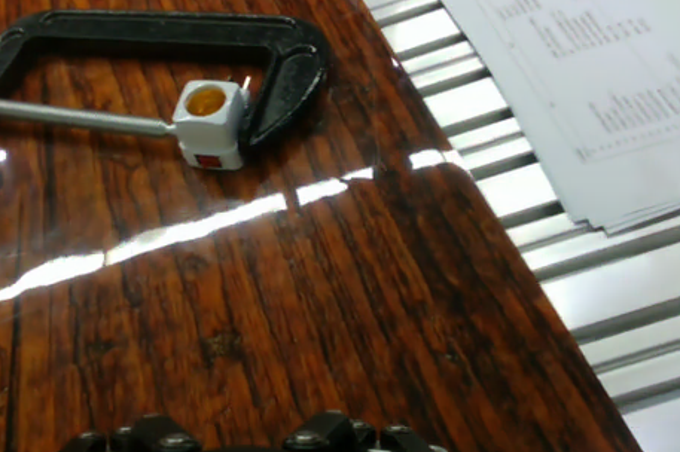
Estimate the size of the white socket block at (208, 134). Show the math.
Real span ~ 5.9 cm
Opposite edges: (206, 168), (212, 81)
Span in pixels = sqrt((212 - 206)**2 + (168 - 81)**2) = 87 px
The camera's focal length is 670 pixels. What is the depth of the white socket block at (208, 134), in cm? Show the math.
Distance = focal length * real span / span in pixels = 670 * 5.9 / 87 = 45.4 cm
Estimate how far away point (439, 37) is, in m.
0.500
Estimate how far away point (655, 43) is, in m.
0.454
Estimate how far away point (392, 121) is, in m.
0.465
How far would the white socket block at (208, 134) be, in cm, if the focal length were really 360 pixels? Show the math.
Distance = focal length * real span / span in pixels = 360 * 5.9 / 87 = 24.4 cm
